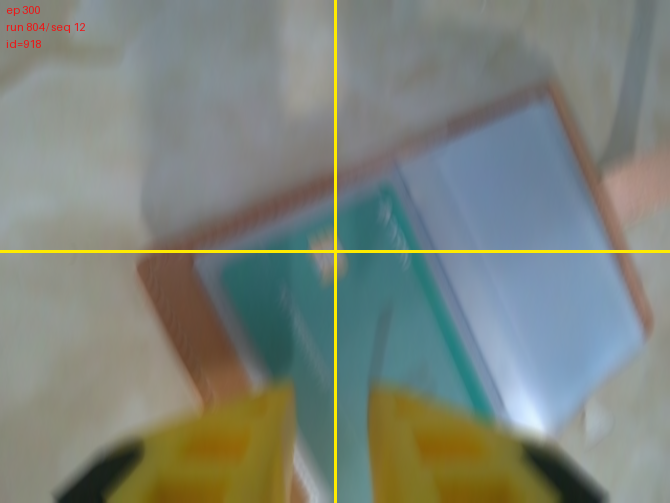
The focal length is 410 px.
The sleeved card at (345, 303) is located three centimetres from the end effector's fingertips.
